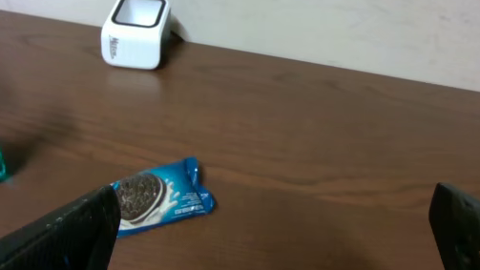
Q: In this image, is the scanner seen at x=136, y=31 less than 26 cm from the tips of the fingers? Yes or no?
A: No.
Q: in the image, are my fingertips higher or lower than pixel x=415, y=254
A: Higher.
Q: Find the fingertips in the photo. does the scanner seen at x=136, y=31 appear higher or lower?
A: Higher.
